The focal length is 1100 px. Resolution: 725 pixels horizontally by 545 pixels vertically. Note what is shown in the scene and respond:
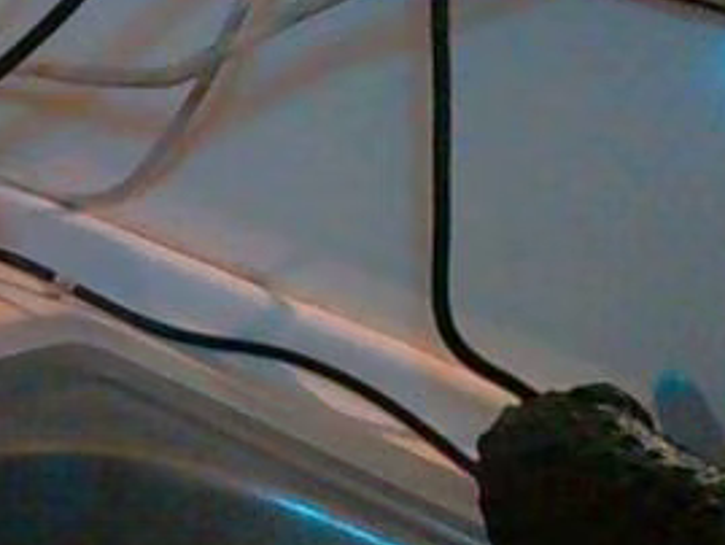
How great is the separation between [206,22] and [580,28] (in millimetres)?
156

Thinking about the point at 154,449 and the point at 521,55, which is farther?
the point at 521,55

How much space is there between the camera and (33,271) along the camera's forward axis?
0.473 metres

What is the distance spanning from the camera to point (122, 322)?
48.1cm

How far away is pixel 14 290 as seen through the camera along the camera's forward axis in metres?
0.472

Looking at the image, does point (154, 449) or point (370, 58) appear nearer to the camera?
point (154, 449)

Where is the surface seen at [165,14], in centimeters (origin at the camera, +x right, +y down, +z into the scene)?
(-8.9, -11.5, 48.2)

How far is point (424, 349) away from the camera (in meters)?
0.472

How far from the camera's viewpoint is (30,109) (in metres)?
0.508

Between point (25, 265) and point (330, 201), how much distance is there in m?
0.140

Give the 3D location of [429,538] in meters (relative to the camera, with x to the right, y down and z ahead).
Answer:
(0.023, 0.094, 0.387)

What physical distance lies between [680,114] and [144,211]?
0.231m

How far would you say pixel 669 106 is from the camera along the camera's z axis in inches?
16.96

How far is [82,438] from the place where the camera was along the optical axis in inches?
14.25

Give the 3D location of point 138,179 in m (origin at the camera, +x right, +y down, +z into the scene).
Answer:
(-0.105, -0.043, 0.498)

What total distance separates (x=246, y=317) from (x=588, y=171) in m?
0.155

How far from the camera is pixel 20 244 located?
0.501m

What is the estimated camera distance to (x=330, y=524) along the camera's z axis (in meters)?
0.381

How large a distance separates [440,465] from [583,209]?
0.116 m

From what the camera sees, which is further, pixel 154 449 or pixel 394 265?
pixel 394 265

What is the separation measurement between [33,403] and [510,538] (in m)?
0.305
